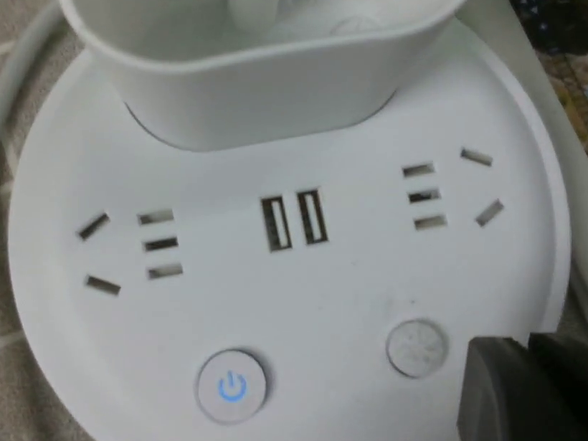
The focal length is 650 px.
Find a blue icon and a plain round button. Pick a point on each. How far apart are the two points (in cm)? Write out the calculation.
Blue icon: at (233, 387), depth ~ 14.1 cm
Plain round button: at (417, 347), depth ~ 14.5 cm
Gap in the image plane ~ 4.2 cm
Depth gap = 14.5 - 14.1 = 0.4 cm
Distance = sqrt(gap in the image plane**2 + depth gap**2) = sqrt(4.2**2 + 0.4**2) = 4.2 cm
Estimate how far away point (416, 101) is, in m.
0.154
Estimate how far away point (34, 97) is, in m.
0.178
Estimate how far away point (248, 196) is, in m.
0.149
